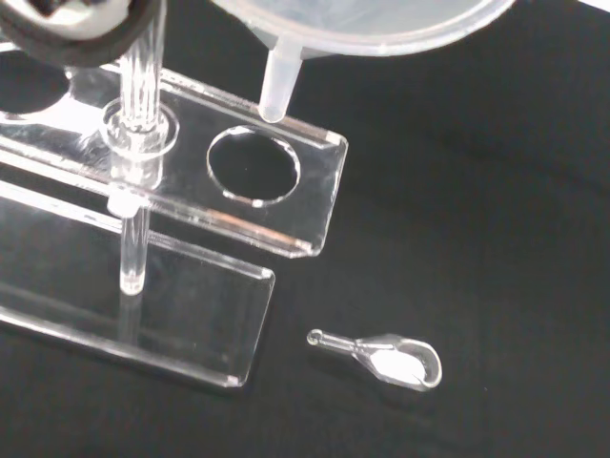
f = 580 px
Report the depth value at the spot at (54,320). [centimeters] It's 40.0 centimeters away.
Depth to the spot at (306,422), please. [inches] 16.2 inches from the camera.
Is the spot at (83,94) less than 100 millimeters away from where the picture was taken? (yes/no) No
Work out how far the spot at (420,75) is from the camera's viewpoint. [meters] Somewhere near 0.636 meters.
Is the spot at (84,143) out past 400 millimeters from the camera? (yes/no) No
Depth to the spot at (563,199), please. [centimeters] Roughly 59.9 centimeters.
